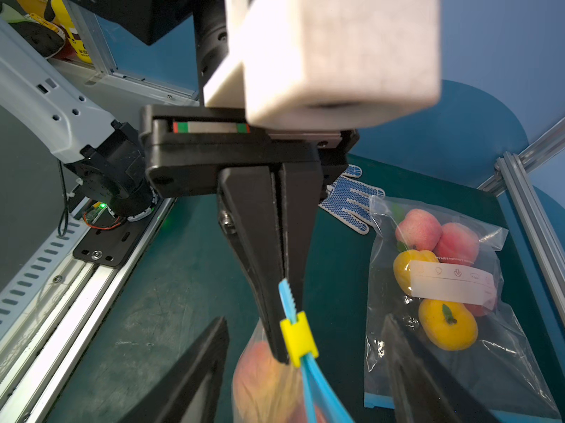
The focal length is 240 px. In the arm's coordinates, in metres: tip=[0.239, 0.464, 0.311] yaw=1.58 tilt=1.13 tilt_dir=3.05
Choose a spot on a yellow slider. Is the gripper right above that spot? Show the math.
Yellow slider: at (298, 338)
Spot straight below the gripper: (303, 334)
Offset right in the picture ~ -0.004 m
Offset up in the picture ~ -0.002 m
Picture right, in the arm's axes = (cos(yaw), sin(yaw)) = (cos(1.58), sin(1.58)) = (-0.009, 1.000)
Picture up, in the arm's axes = (-sin(yaw), cos(yaw)) = (-1.000, -0.009)
Move = offset right * picture right + offset up * picture up = -0.004 * (-0.009, 1.000) + (-0.002) * (-1.000, -0.009) = (0.002, -0.004) m
Goal = tip + move = (0.239, 0.464) + (0.002, -0.004) = (0.241, 0.460) m
Length of the move = sqrt(0.002**2 + (-0.004)**2) = 0.004 m
Lined up (within 0.02 m)? 0.004 < 0.02, so yes
